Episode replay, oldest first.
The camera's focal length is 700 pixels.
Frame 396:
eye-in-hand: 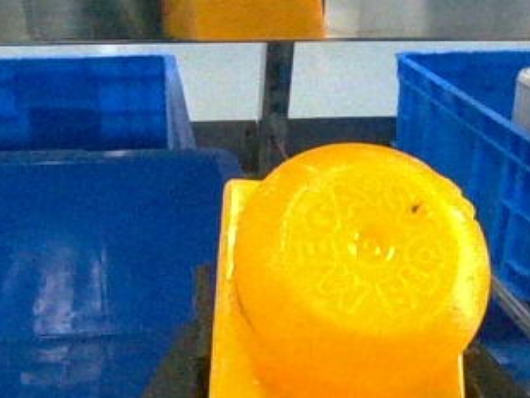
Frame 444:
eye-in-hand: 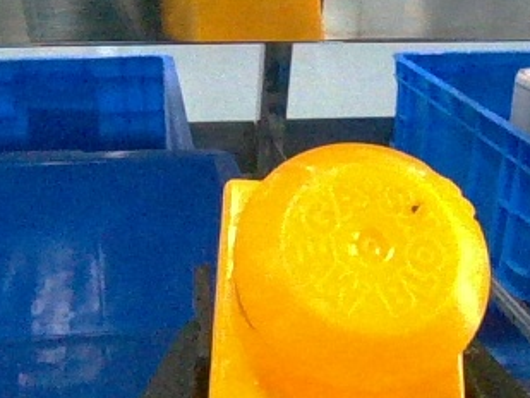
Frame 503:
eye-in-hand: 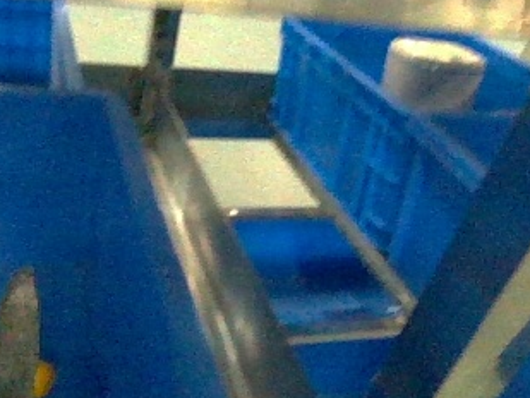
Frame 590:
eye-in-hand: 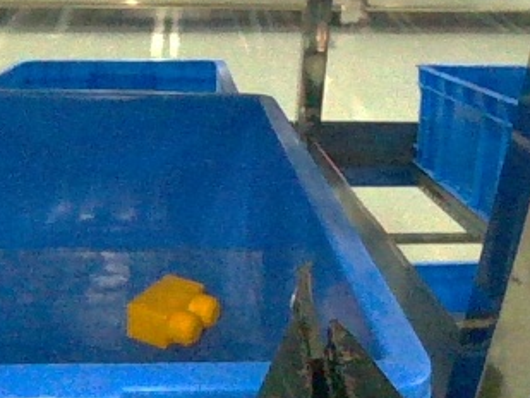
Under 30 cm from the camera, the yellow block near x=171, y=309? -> No.
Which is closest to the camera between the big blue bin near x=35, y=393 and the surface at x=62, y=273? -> The big blue bin near x=35, y=393.
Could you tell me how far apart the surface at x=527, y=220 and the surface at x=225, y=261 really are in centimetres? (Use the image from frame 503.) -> 44.1 cm.
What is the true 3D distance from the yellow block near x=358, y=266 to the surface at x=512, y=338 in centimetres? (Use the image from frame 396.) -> 70.8 cm.
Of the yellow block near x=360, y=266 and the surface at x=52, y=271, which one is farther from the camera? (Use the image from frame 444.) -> The surface at x=52, y=271.
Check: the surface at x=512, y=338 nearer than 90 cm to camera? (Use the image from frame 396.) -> Yes.
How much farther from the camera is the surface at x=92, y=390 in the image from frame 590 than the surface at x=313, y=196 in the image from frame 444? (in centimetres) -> 16.3 cm.
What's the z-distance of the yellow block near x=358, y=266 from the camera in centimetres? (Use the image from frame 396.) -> 7.0 cm.
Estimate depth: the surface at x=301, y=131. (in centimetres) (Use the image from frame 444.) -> 104.5 cm.
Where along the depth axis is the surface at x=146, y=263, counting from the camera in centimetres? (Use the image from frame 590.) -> 69.4 cm.
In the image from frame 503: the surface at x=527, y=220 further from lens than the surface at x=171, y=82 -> No.
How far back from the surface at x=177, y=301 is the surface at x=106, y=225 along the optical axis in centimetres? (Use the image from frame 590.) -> 15.2 cm.
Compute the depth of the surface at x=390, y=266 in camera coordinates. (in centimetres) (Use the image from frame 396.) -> 7.0 cm.
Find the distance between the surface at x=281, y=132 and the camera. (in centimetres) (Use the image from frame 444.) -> 99.3 cm.
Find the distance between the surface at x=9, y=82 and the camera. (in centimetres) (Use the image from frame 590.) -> 98.7 cm.
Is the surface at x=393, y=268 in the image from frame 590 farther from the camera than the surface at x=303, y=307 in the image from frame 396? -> Yes.
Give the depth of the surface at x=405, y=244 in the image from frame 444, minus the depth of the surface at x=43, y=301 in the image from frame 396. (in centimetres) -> -50.9 cm.
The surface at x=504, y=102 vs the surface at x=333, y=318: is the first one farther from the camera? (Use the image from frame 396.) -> Yes.
